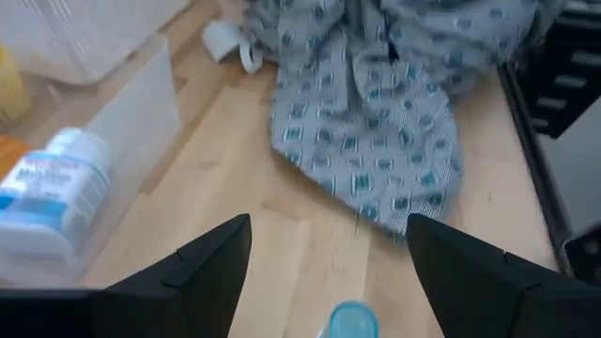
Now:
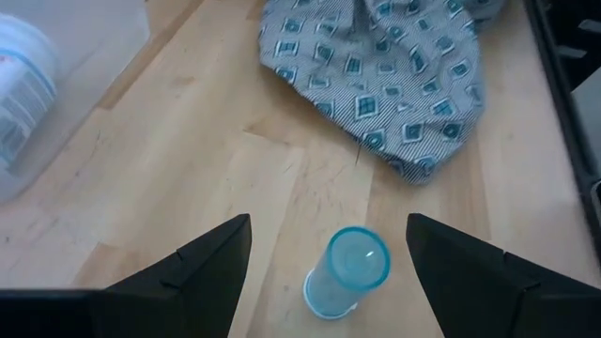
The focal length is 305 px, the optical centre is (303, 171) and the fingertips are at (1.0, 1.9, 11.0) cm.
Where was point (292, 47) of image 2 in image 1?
[298, 132]
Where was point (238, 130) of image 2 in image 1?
[255, 206]
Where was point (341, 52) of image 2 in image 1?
[338, 132]
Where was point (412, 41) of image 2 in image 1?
[399, 120]
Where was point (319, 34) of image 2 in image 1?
[320, 118]
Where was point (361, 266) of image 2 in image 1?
[356, 333]
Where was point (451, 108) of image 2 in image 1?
[434, 179]
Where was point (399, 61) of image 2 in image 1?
[389, 137]
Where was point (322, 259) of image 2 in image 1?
[328, 325]
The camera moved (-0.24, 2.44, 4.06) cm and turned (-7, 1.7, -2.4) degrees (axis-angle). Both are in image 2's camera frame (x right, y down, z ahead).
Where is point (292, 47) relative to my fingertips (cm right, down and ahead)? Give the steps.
Same point in image 1: (298, 132)
Lens distortion: small
Without the rotation = (298, 132) rotated by (7, -1.7, 2.4) degrees = (291, 93)
Parallax in y = 93 − 47 = 46 px
Pixels from centre = 93 − 171 = -78 px
Depth = (focal length × move down − pixels from centre × move ahead) ÷ parallax = (305 × 2.44 − (-78) × 4.06) ÷ 46 = (744.2 − (-316.68)) ÷ 46 = 1060.88 ÷ 46 = 23.1 cm
Right of the camera = (x − centre x) × depth ÷ focal length = (292 − 303) × 23.1 ÷ 305 = -0.8 cm
Down from the camera = (y − centre y) × depth ÷ focal length = (47 − 171) × 23.1 ÷ 305 = -9.4 cm
Offset = (right, down, depth) − fingertips = (-0.8, -9.4, 23.1) − (1.0, 1.9, 11.0) = (-1.8, -11.3, 12.1) cm
Between the fingers? no
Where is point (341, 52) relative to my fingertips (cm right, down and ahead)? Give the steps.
Same point in image 1: (338, 132)
Lens distortion: small
Without the rotation = (338, 132) rotated by (7, -1.7, 2.4) degrees = (332, 95)
Parallax in y = 95 − 52 = 43 px
Pixels from centre = 95 − 171 = -76 px
Depth = (focal length × move down − pixels from centre × move ahead) ÷ parallax = (305 × 2.44 − (-76) × 4.06) ÷ 43 = (744.2 − (-308.56)) ÷ 43 = 1052.76 ÷ 43 = 24.5 cm
Right of the camera = (x − centre x) × depth ÷ focal length = (341 − 303) × 24.5 ÷ 305 = 3.1 cm
Down from the camera = (y − centre y) × depth ÷ focal length = (52 − 171) × 24.5 ÷ 305 = -9.6 cm
Offset = (right, down, depth) − fingertips = (3.1, -9.6, 24.5) − (1.0, 1.9, 11.0) = (2.1, -11.5, 13.5) cm
Between the fingers? no
